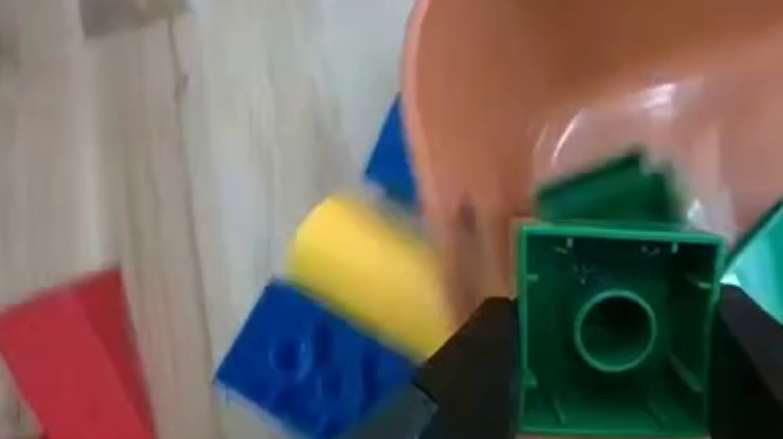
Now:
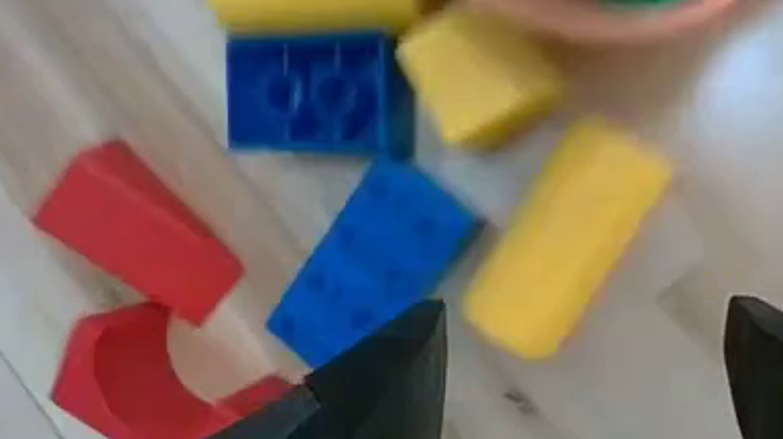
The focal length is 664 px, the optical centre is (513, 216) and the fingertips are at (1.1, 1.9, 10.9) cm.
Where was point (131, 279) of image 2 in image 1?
[43, 420]
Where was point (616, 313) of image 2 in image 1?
out of view
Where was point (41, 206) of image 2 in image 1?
[2, 315]
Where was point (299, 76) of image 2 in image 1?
[314, 354]
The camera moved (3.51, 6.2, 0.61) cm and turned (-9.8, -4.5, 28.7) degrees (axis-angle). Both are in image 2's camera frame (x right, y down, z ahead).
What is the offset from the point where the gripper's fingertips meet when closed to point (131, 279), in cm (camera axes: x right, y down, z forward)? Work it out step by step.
Same point in image 1: (43, 420)
Lens distortion: small
Corrected for the turn = (43, 420) rotated by (9.8, 4.5, -28.7) degrees = (251, 465)
Shift in y = 465 - 279 = 186 px
Pixels from centre = 465 - 216 = 249 px
Depth = (focal length * move down - pixels from centre * move ahead) / shift = (664 * 6.2 - 249 * 0.61) / 186 = (4116.8 - 151.89) / 186 = 3964.91 / 186 = 21.3 cm
Right of the camera = (x - centre x) * depth / focal length = (131 - 513) * 21.3 / 664 = -12.3 cm
Down from the camera = (y - centre y) * depth / focal length = (279 - 216) * 21.3 / 664 = 2.0 cm
From the fingertips = (right, down, depth) - fingertips = (-12.3, 2.0, 21.3) - (1.1, 1.9, 10.9) = (-13.4, 0.1, 10.4) cm
Between the fingers? no
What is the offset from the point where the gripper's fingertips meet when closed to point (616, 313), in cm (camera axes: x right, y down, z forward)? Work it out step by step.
Same point in image 1: out of view, so can't triangulate
Estimated depth ~ 18.6 cm
Right of the camera = (x - centre x) * depth / focal length = (616 - 513) * 18.6 / 664 = 2.9 cm
Down from the camera = (y - centre y) * depth / focal length = (313 - 216) * 18.6 / 664 = 2.7 cm
From the fingertips = (right, down, depth) - fingertips = (2.9, 2.7, 18.6) - (1.1, 1.9, 10.9) = (1.8, 0.8, 7.7) cm
Between the fingers? no
